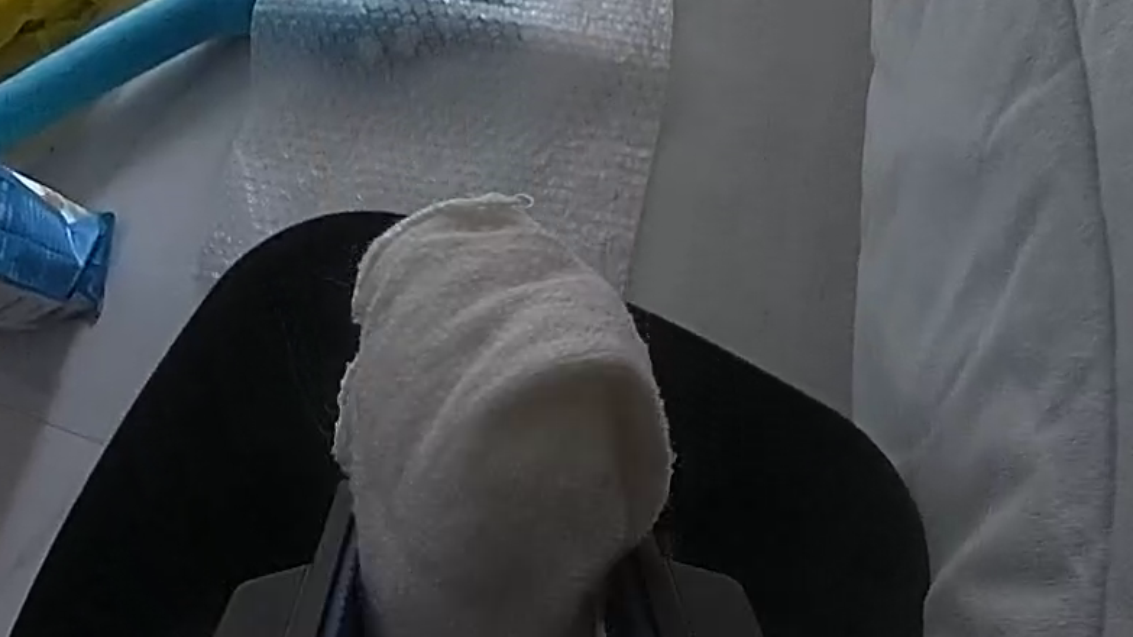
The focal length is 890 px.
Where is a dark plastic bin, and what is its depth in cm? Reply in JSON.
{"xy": [835, 495], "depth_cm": 20.1}
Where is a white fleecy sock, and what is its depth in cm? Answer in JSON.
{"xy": [502, 436], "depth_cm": 8.6}
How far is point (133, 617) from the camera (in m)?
0.242
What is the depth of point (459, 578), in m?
0.087
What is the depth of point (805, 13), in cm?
57.0
